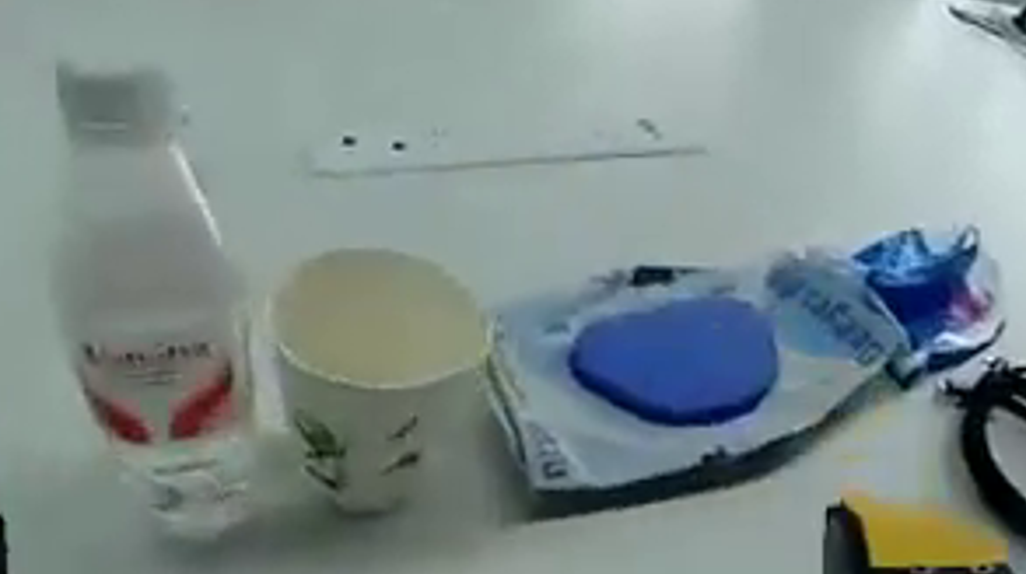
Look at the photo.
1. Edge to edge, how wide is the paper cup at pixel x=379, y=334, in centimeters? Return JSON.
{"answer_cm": 6.4}
